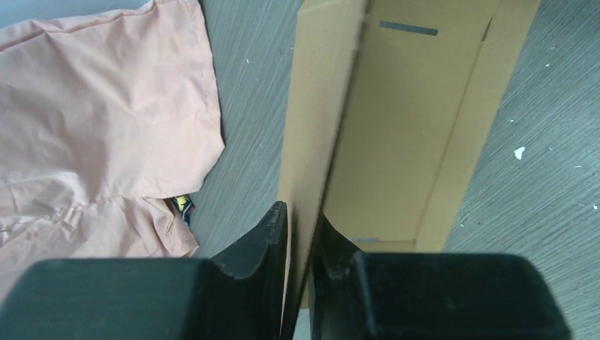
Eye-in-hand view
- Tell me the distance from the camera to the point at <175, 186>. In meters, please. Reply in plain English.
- The camera is separated from the point at <175, 186> by 0.541 meters.
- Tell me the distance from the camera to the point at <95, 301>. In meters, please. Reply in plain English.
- The camera is separated from the point at <95, 301> by 0.031 meters.
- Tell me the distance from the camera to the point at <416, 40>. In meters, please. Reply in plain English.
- The camera is separated from the point at <416, 40> by 0.225 meters.
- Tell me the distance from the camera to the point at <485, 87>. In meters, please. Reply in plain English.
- The camera is separated from the point at <485, 87> by 0.247 meters.
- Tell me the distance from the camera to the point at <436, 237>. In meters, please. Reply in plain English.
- The camera is separated from the point at <436, 237> by 0.308 meters.
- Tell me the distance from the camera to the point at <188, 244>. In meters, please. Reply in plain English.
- The camera is separated from the point at <188, 244> by 0.598 meters.
